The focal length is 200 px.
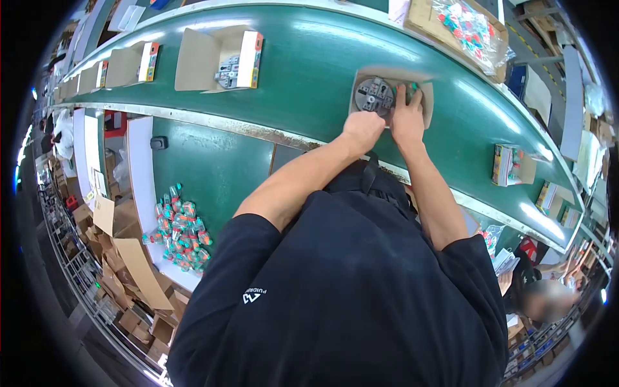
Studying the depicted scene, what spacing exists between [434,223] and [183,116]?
0.798 metres

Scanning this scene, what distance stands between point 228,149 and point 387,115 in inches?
19.47

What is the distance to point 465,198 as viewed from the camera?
0.560 m

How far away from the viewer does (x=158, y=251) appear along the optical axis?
76.3 centimetres

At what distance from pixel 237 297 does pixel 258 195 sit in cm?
16.1

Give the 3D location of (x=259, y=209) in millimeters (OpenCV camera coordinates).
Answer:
(-88, 26, 274)

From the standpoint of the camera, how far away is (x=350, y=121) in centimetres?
40.8

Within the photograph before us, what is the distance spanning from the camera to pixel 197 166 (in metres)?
0.615

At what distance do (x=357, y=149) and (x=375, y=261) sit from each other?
23.8cm

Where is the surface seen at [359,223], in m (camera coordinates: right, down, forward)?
(0.050, 0.042, 0.253)

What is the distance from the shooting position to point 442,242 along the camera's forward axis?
291 millimetres

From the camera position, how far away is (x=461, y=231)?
27.9 centimetres

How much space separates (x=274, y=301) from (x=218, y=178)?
1.944 feet

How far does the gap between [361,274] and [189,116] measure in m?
0.700

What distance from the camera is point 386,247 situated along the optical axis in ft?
0.710

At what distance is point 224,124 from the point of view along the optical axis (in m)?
0.539

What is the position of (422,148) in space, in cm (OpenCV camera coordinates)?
(22.0, -9.3, 38.3)

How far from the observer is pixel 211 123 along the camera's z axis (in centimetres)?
54.4
